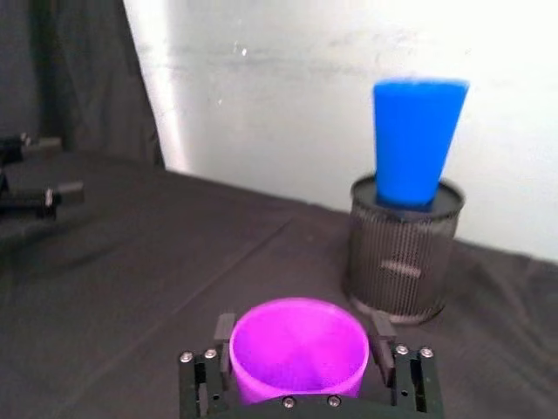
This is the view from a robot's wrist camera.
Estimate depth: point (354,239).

27.8 cm

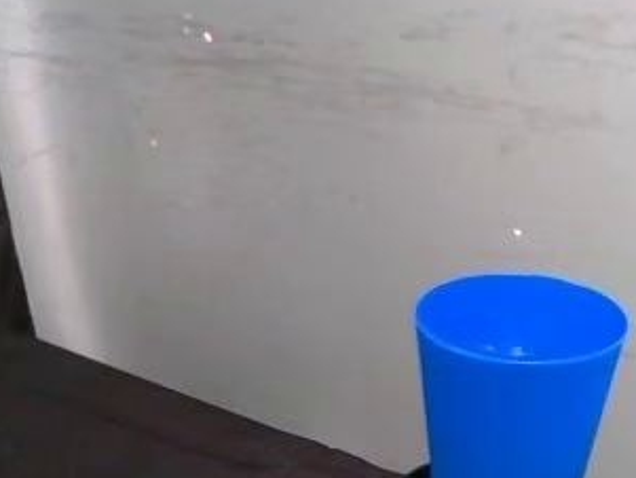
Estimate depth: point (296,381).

90.2 cm

